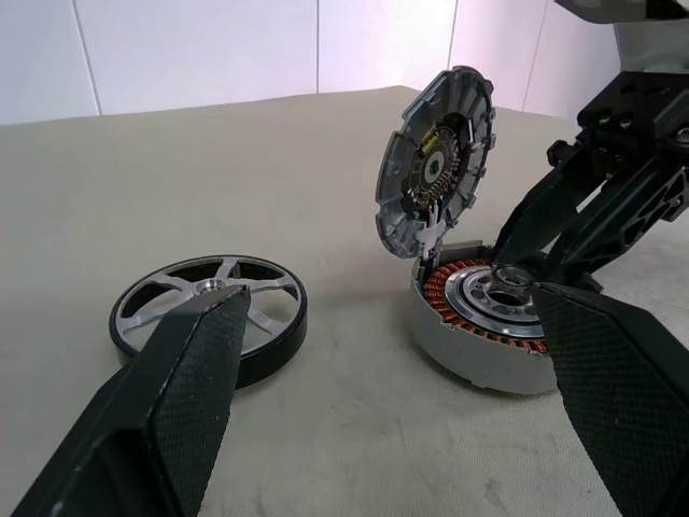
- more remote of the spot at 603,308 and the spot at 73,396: spot at 73,396
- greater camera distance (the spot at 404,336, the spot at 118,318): spot at 404,336
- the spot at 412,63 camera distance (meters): 0.903
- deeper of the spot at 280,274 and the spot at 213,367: spot at 280,274
